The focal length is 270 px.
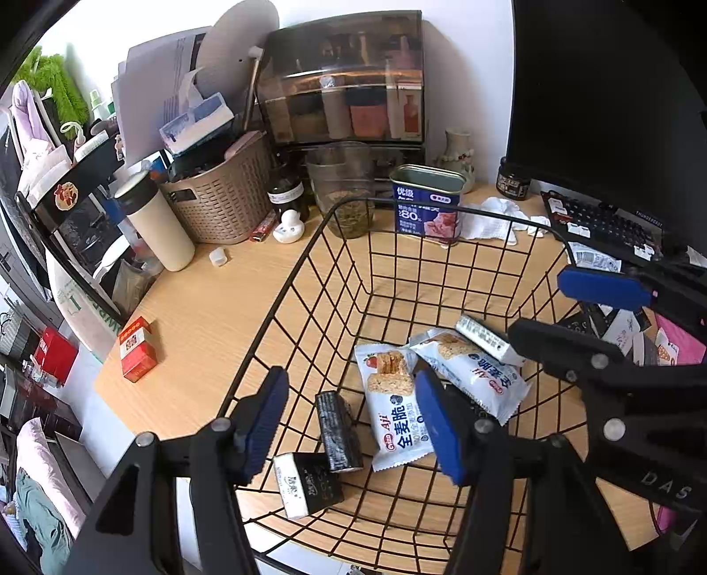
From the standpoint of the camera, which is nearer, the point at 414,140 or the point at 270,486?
the point at 270,486

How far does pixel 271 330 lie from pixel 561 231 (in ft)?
1.444

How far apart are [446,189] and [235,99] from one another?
349mm

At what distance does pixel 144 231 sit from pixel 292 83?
30.8 cm

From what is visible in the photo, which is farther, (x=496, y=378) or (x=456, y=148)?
(x=456, y=148)

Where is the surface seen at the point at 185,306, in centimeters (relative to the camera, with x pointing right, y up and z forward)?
(-24.2, -0.9, 34.8)

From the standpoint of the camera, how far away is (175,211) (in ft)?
1.207

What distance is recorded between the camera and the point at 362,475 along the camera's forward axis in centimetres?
19.7

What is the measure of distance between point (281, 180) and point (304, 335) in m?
0.231

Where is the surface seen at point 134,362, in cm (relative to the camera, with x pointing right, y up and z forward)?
(-28.7, -8.1, 27.1)

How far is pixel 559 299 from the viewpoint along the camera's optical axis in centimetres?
26.8

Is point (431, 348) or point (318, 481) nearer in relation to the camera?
point (318, 481)

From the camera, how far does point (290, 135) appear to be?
1.144 ft

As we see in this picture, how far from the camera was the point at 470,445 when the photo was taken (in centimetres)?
6.5

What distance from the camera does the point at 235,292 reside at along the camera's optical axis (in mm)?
348

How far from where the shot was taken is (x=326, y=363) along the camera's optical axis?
0.884ft

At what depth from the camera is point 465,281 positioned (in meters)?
0.307

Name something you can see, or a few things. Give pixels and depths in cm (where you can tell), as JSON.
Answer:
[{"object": "red box", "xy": [136, 349], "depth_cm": 28.2}, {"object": "keyboard", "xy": [609, 220]}, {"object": "black Face tissue pack", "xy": [335, 431], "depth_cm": 17.7}, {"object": "woven basket", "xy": [220, 194], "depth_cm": 33.2}, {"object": "black wire basket", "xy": [283, 301]}, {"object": "blue luncheon-meat can", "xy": [409, 214], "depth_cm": 33.5}]
